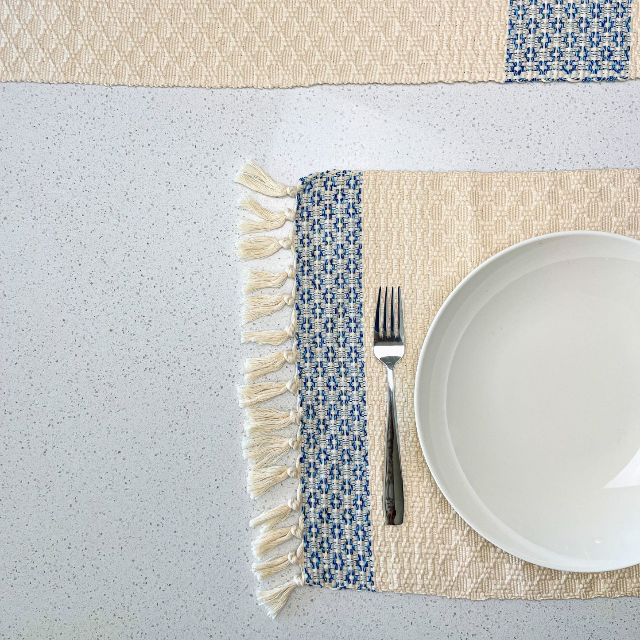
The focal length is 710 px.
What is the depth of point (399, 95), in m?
0.613
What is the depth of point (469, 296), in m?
0.554
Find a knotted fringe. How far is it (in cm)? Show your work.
Location: (258, 394)
Endpoints: (251, 160), (277, 612)
Apparent size = √((277 - 251)² + (612 - 160)²) = 453 px
Physical size ≈ 37.8 cm
Distance = focal length × physical size / apparent size = 710 × 37.8 / 453 = 59.2 cm
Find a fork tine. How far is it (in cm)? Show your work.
Location: (401, 318)
Endpoints: (398, 287), (402, 342)
Apparent size = √((402 - 398)² + (342 - 287)²) = 55 px
Physical size ≈ 4.5 cm
Distance = focal length × physical size / apparent size = 710 × 4.5 / 55 = 58.1 cm
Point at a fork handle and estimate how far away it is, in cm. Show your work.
Location: (392, 461)
Endpoints: (389, 366), (393, 523)
Apparent size = √((393 - 389)² + (523 - 366)²) = 157 px
Physical size ≈ 12.6 cm
Distance = focal length × physical size / apparent size = 710 × 12.6 / 157 = 57.0 cm
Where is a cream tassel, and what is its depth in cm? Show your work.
Location: (263, 181)
Endpoints: (239, 170), (295, 195)
Apparent size = √((295 - 239)² + (195 - 170)²) = 61 px
Physical size ≈ 5.3 cm
Distance = focal length × physical size / apparent size = 710 × 5.3 / 61 = 61.7 cm
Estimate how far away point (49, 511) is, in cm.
61.1
